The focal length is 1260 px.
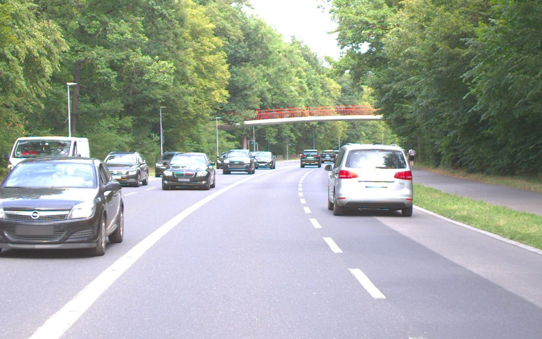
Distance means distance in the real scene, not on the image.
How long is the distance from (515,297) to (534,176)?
134ft

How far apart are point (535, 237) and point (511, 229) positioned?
2.58 m

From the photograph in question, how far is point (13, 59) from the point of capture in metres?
60.0

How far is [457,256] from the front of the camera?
60.3ft

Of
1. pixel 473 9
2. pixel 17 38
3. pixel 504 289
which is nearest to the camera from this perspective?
pixel 504 289

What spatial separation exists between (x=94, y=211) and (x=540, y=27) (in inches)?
1188

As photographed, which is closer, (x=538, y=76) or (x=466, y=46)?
(x=538, y=76)

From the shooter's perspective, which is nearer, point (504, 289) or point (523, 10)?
point (504, 289)

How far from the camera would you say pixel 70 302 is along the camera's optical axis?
12.7 metres

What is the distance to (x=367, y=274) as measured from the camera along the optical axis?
15.8 metres

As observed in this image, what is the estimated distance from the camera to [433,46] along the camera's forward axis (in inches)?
2237

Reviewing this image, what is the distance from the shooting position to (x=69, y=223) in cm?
1801

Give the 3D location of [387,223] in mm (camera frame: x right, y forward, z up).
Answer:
(2483, 26907, -1138)

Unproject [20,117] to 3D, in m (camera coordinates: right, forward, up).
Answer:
(-14.26, 71.79, 2.96)

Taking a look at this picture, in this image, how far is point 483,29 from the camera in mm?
54281

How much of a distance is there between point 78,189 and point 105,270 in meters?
3.29

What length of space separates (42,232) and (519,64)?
29.8 meters

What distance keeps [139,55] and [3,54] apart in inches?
753

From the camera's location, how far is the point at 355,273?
52.4 ft

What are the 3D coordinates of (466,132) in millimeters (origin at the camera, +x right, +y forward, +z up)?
(9847, 63758, 1846)

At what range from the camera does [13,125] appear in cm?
6975

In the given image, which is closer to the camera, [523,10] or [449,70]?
[523,10]

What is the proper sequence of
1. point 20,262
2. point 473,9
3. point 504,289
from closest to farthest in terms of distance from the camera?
point 504,289, point 20,262, point 473,9
